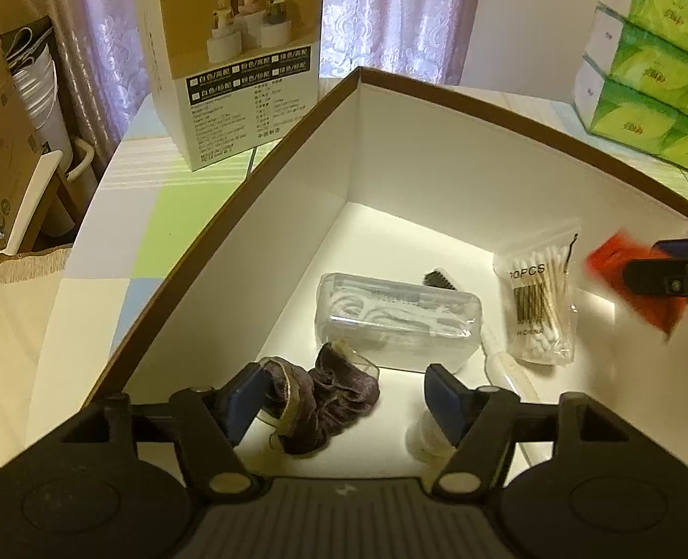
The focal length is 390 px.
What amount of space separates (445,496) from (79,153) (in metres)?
1.553

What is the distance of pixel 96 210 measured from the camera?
0.959ft

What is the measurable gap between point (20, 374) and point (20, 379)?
10 mm

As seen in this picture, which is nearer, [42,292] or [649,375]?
[649,375]

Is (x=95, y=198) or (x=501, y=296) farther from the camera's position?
(x=95, y=198)

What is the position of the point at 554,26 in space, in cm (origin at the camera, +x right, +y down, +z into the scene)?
(50.3, -60.4, 69.4)

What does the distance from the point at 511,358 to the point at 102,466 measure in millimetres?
240

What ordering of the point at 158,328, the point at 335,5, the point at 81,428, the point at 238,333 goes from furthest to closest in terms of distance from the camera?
1. the point at 335,5
2. the point at 238,333
3. the point at 158,328
4. the point at 81,428

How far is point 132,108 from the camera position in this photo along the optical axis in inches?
46.12

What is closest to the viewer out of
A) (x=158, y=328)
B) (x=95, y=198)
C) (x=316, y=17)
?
(x=158, y=328)

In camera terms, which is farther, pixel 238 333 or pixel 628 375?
pixel 628 375

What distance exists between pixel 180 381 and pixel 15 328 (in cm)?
63.7

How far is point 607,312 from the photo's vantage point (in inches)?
10.41

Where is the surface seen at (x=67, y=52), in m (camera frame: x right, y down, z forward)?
(-0.901, -0.732, 0.875)

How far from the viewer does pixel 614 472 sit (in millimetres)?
53

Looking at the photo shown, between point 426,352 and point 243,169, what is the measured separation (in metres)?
0.222

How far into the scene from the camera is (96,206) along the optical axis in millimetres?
296

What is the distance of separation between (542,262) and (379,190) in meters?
0.130

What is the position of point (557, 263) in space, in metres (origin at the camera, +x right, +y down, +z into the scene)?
(0.135, -0.010, 0.223)

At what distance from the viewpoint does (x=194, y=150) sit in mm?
306

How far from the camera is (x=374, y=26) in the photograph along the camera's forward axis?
1.077 metres

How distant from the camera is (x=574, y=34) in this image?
63.6 centimetres

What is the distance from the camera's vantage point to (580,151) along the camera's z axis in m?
0.196
